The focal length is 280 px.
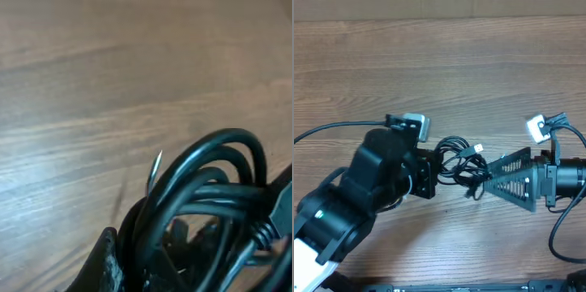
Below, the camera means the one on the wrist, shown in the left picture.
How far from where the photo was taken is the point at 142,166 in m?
0.42

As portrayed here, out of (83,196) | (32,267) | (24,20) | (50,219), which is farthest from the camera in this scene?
(24,20)

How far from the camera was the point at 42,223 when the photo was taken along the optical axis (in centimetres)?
32.8

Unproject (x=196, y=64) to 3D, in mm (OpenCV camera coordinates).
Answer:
(99, -162, 556)

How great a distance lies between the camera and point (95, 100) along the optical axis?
419mm

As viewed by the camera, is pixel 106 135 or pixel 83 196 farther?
pixel 106 135

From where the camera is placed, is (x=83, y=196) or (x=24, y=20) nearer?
(x=83, y=196)

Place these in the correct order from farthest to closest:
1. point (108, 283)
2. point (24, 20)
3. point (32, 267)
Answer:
point (24, 20) → point (32, 267) → point (108, 283)

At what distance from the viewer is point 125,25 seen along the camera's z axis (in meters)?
0.50

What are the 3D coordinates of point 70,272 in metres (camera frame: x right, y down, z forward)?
(-0.090, 0.150, 0.325)

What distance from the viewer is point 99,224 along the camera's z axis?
1.181 ft

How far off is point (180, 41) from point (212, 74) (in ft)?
0.30

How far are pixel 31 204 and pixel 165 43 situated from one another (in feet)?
1.24

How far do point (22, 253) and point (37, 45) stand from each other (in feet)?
0.94

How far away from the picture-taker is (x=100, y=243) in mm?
78

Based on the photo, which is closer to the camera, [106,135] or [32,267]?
[32,267]

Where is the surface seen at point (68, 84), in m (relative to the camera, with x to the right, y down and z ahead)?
(-0.115, -0.091, 0.405)

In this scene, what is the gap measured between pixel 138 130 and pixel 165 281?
38.1 centimetres

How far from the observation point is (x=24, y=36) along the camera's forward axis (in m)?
0.40

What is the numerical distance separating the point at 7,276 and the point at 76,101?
0.784 ft

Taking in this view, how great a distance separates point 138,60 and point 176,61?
0.275 feet

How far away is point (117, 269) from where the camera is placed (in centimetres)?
6.8

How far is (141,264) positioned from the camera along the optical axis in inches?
2.86
